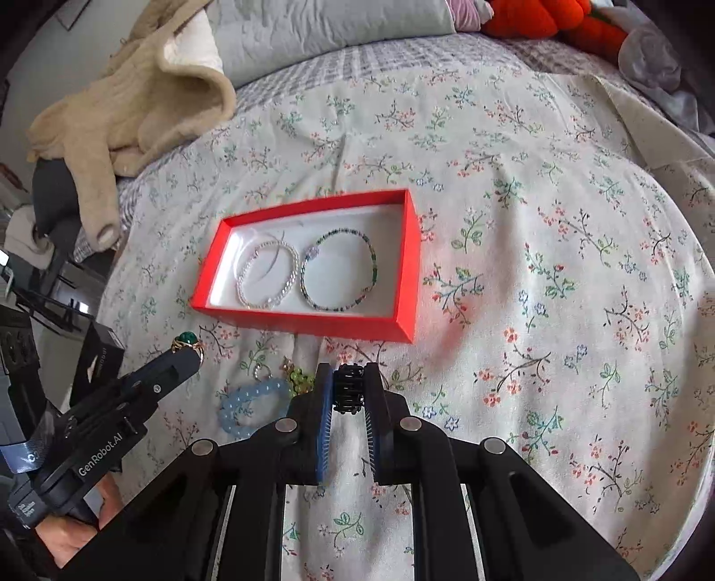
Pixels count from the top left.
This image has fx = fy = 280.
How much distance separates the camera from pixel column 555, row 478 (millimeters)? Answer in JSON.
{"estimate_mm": 117}
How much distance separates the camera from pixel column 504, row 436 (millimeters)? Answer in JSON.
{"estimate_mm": 147}
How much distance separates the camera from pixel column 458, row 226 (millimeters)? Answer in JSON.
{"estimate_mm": 214}
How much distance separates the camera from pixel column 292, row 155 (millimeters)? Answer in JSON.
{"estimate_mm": 362}
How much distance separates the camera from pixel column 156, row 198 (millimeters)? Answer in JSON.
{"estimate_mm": 494}
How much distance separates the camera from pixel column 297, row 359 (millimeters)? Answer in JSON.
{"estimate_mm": 226}
